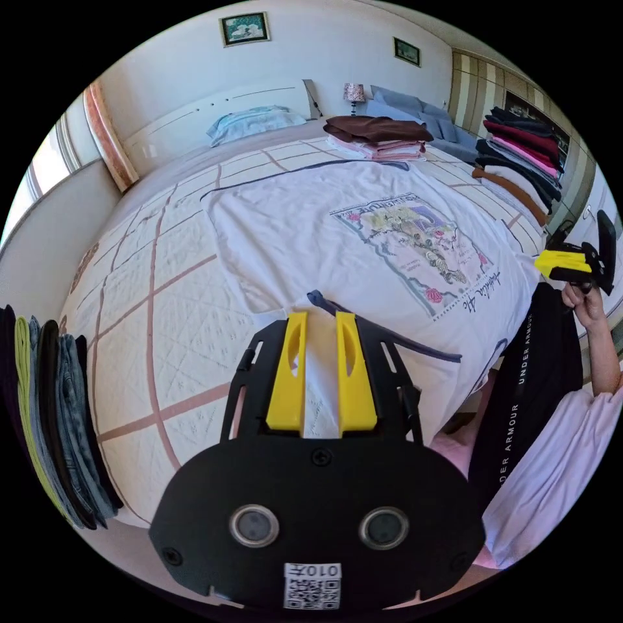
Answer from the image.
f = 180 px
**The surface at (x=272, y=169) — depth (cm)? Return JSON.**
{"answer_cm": 39.3}

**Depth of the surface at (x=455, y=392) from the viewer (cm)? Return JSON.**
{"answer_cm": 14.7}

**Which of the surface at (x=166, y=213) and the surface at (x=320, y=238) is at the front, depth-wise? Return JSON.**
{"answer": "surface at (x=320, y=238)"}

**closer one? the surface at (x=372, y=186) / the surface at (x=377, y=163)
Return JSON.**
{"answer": "surface at (x=372, y=186)"}

